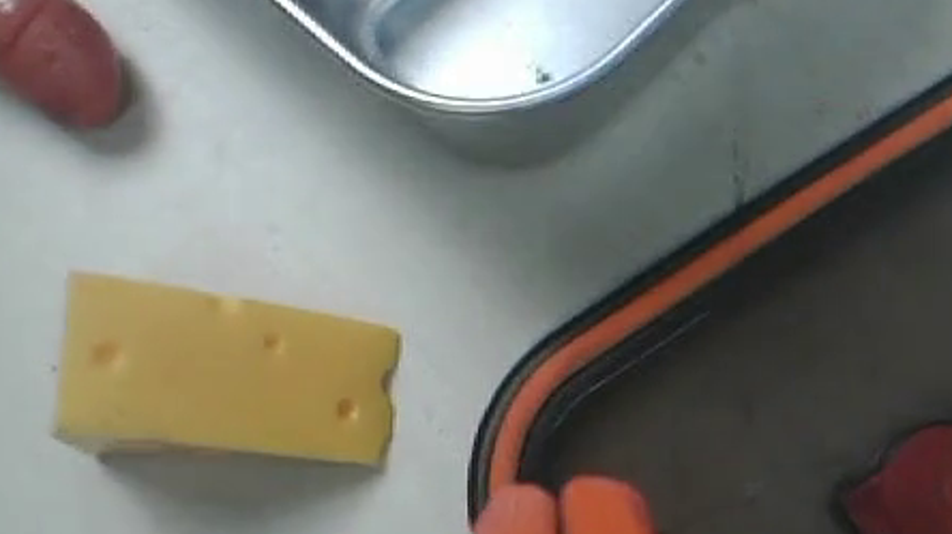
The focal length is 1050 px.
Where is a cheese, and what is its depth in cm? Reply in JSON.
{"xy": [232, 374], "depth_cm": 22.4}
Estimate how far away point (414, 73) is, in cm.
26.8
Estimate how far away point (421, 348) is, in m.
0.252
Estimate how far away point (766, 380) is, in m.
0.243
